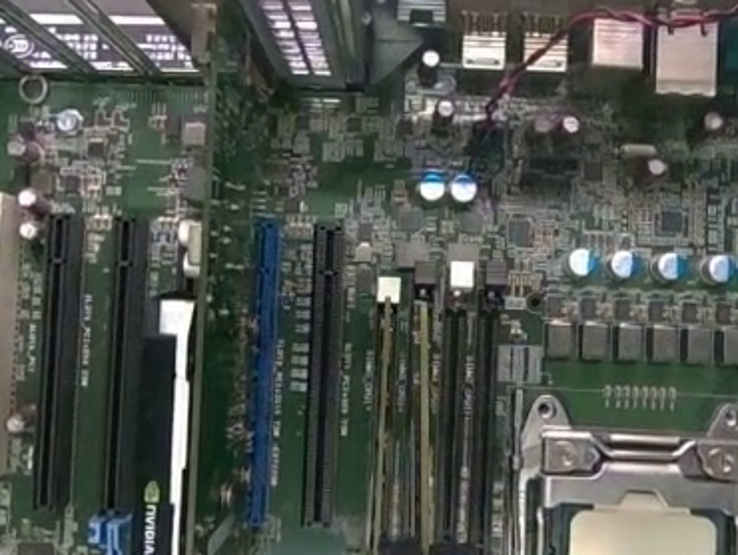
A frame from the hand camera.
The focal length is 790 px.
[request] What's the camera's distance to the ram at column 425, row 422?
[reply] 23.7 centimeters
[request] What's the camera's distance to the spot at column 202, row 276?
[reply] 17.2 centimeters
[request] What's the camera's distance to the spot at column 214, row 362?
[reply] 18.2 centimeters
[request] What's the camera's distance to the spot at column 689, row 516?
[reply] 23.0 centimeters
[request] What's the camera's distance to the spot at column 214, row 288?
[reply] 17.9 centimeters
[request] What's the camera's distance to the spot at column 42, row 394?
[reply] 23.4 centimeters
